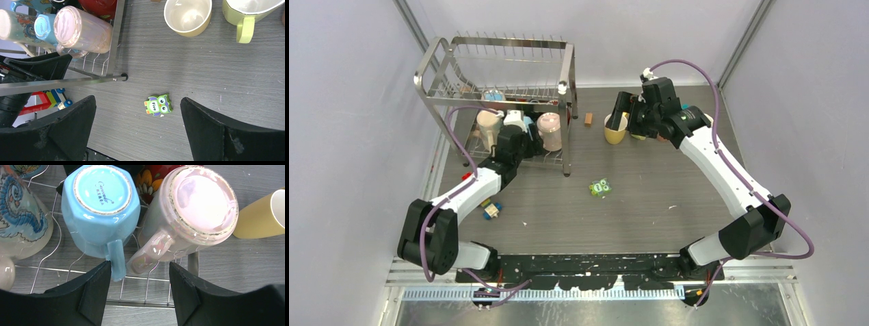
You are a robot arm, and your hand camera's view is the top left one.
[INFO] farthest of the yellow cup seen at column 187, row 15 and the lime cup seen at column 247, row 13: the yellow cup
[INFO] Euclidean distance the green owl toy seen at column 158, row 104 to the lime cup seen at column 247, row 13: 26 centimetres
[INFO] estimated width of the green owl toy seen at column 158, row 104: 7 centimetres
